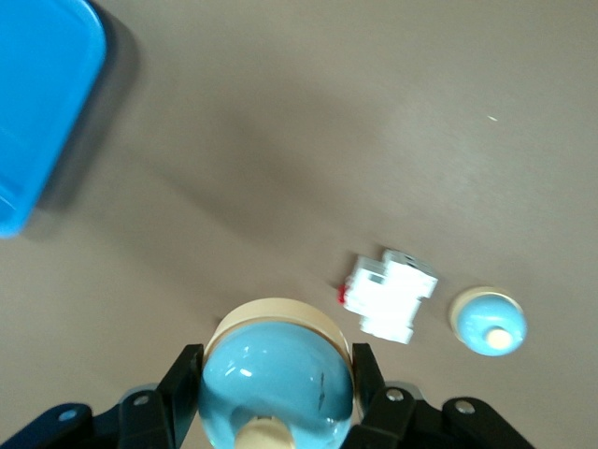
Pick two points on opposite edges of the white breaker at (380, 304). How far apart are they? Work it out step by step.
Real size ≈ 8.3 cm
Opposite edges: (367, 332), (405, 254)
Size in pixels = √((405 - 367)² + (332 - 254)²) = 87 px
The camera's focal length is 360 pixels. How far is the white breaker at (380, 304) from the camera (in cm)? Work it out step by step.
Distance = focal length × real size / size in pixels = 360 × 8.3 / 87 = 34.3 cm
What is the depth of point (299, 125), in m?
0.335
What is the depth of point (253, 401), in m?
0.116
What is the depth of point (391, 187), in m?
0.338
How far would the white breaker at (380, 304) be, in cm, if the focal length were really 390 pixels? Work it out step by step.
Distance = focal length × real size / size in pixels = 390 × 8.3 / 87 = 37.2 cm
